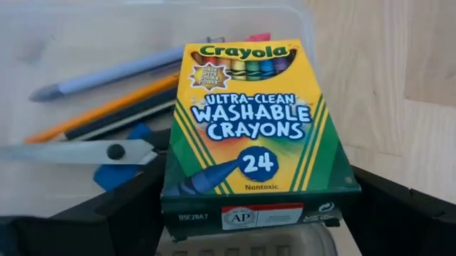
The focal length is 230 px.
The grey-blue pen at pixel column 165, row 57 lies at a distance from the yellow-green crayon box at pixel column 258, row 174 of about 123mm.
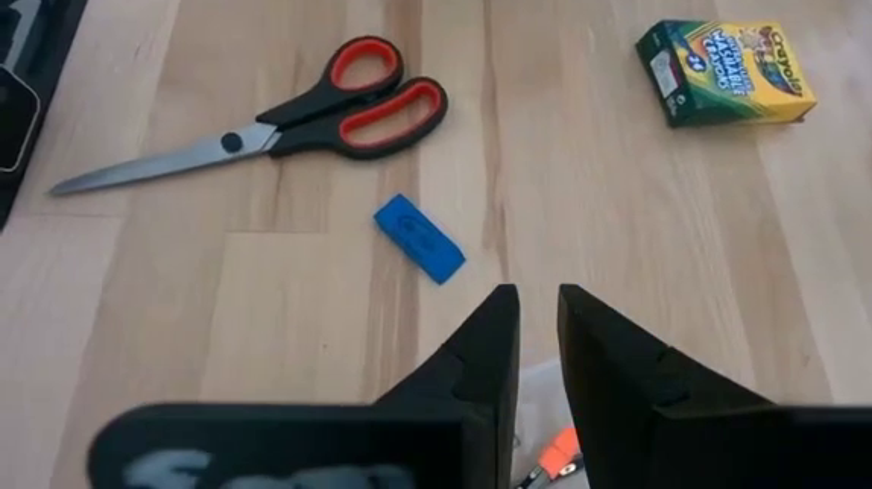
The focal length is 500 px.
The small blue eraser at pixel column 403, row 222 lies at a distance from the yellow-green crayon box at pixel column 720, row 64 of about 237mm.
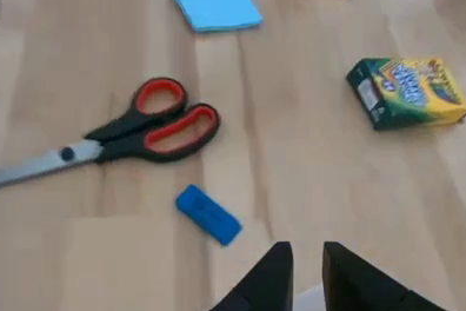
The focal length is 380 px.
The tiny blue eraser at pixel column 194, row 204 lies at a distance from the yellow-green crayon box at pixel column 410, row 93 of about 236mm.
